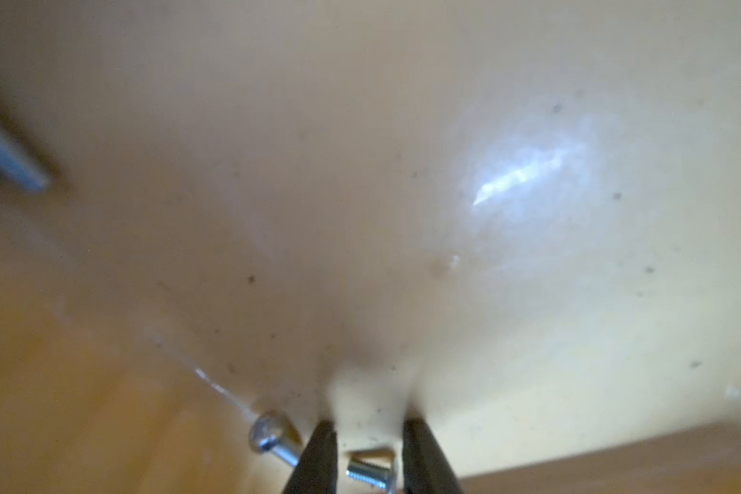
Shift the hand to face the screw at (x=271, y=434): how much over and up or down?
1) left by 25 mm and up by 10 mm
2) right by 25 mm and up by 10 mm
1
